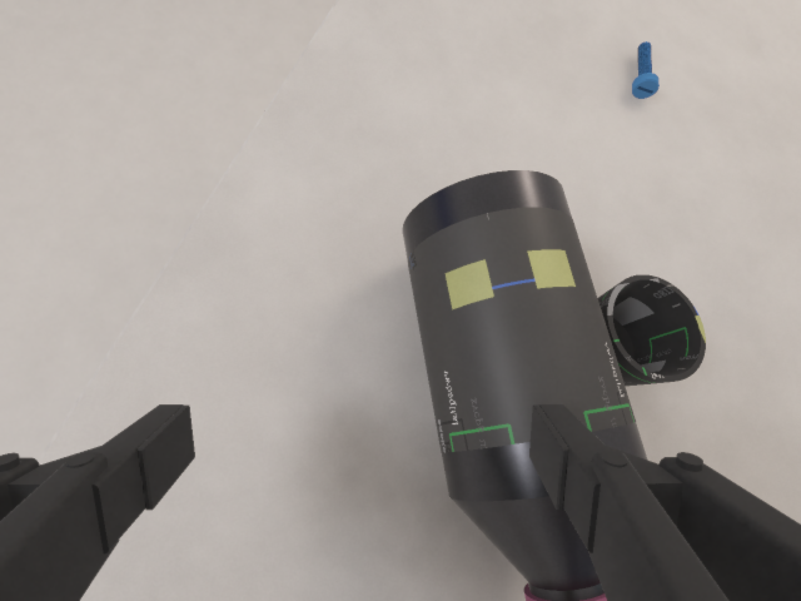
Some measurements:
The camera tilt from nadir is 23°.
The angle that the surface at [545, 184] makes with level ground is 18°.
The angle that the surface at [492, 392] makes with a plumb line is 47°.
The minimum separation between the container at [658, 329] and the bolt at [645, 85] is 0.156m.
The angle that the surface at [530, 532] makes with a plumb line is 35°.
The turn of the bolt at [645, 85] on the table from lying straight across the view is 79°.
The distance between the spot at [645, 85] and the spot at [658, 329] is 0.169m.
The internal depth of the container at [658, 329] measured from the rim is 0.036m.
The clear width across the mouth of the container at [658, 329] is 0.041m.
